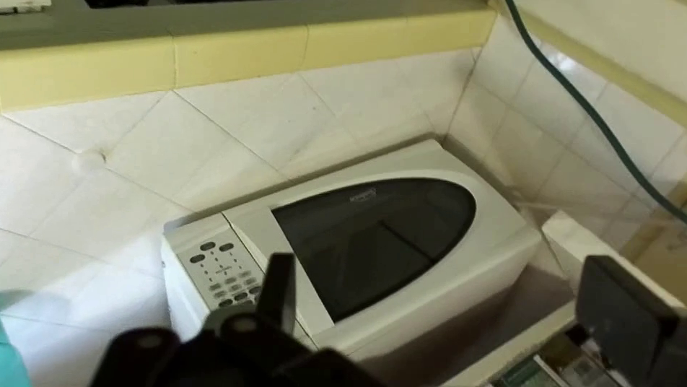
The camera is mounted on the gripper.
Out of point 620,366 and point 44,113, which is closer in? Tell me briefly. Point 620,366, I think.
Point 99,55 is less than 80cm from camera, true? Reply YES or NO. YES
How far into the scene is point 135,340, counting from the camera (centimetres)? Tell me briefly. It's 10.4cm away.
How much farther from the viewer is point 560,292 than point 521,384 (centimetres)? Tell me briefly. Close to 19.2cm.
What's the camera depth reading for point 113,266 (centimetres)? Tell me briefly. 59.1cm, roughly.
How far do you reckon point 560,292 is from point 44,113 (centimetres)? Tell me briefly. I get 67.2cm.
